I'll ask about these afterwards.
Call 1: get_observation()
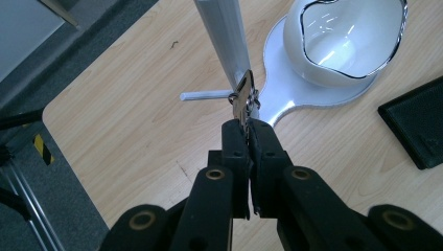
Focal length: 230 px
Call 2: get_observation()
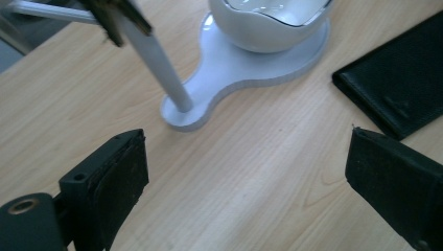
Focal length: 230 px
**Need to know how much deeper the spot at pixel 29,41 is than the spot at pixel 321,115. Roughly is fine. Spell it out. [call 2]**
one hundred fourteen centimetres

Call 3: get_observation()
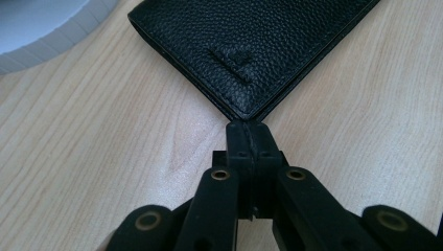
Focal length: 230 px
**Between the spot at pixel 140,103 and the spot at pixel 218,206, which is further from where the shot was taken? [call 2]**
the spot at pixel 140,103

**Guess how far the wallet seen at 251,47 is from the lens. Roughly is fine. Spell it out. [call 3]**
twelve centimetres

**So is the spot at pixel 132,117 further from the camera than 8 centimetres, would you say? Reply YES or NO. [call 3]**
YES

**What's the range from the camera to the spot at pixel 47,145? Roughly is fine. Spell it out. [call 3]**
twelve centimetres

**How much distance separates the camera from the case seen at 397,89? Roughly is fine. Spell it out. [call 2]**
twenty-three centimetres

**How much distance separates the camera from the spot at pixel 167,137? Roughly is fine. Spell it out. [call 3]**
twelve centimetres

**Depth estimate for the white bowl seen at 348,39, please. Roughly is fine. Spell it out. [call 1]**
thirty-three centimetres

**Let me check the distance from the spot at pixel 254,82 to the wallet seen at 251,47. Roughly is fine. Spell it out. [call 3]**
two centimetres

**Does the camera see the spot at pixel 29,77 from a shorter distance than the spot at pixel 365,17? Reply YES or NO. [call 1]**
NO

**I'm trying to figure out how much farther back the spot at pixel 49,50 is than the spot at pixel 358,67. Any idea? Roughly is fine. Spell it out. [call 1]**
ninety-five centimetres

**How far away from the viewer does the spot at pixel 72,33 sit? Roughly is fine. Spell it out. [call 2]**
thirty-eight centimetres

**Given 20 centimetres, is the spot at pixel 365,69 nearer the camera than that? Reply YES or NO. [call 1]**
NO

